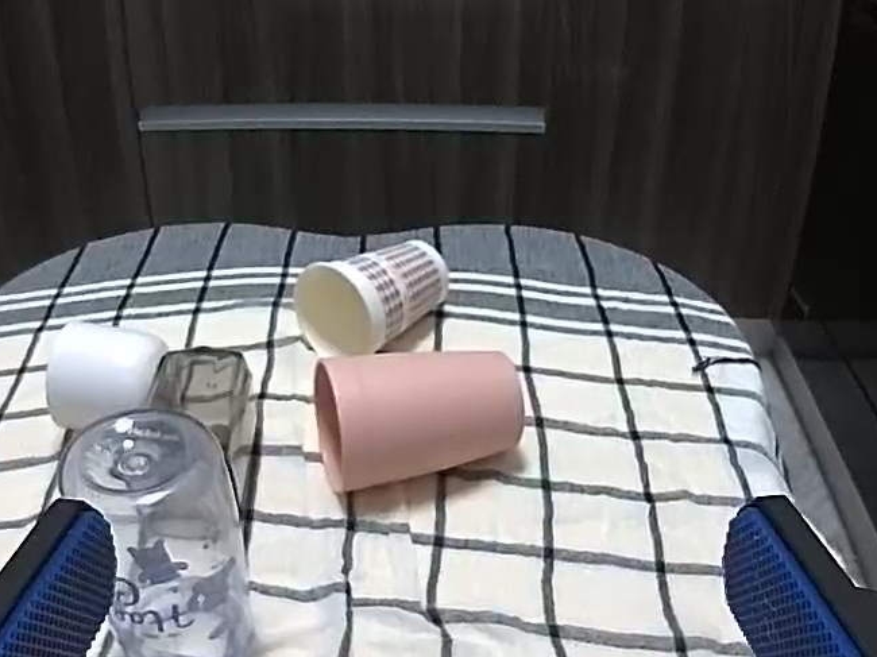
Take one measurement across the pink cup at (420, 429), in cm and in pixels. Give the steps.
True span ≈ 6.5 cm
Edges: (414, 354), (425, 473)
Span in pixels = √((425 − 414)² + (473 − 354)²) = 120 px
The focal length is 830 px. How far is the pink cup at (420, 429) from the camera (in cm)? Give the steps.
Depth = focal length × true span / span in pixels = 830 × 6.5 / 120 = 45.0 cm
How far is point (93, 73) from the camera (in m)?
1.128
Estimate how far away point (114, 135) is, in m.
1.177
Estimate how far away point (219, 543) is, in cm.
31.1
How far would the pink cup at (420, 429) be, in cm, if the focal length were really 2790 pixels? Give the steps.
Depth = focal length × true span / span in pixels = 2790 × 6.5 / 120 = 151.1 cm
